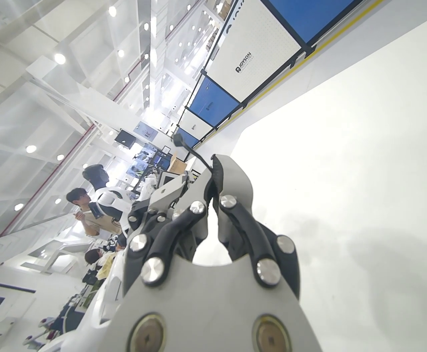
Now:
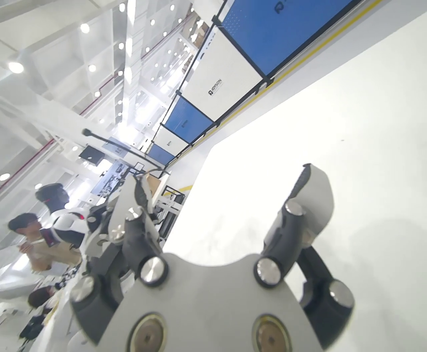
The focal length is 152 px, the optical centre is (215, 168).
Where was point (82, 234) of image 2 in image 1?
[121, 212]
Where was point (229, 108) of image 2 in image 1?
[258, 86]
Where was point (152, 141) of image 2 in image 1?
[177, 125]
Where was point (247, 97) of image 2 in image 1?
[281, 71]
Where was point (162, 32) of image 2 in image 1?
[186, 6]
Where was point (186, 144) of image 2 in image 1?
[210, 127]
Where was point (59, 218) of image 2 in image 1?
[102, 195]
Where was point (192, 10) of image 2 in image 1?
out of view
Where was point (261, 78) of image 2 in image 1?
[299, 46]
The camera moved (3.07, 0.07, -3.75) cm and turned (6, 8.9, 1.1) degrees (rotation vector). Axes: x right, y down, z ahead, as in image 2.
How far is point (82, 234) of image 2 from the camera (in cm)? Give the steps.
Match in image 1: (121, 212)
Lens distortion: too large to triangulate
Depth by eye ≈ 132.9 cm
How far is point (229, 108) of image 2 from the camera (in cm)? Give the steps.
Match in image 1: (258, 86)
Lens distortion: small
Without the rotation = (258, 86) rotated by (-6, -8.9, -1.1) degrees = (231, 107)
Shift in x = 231 − 229 = 2 px, too small to triangulate
Depth by eye ≈ 282.2 cm
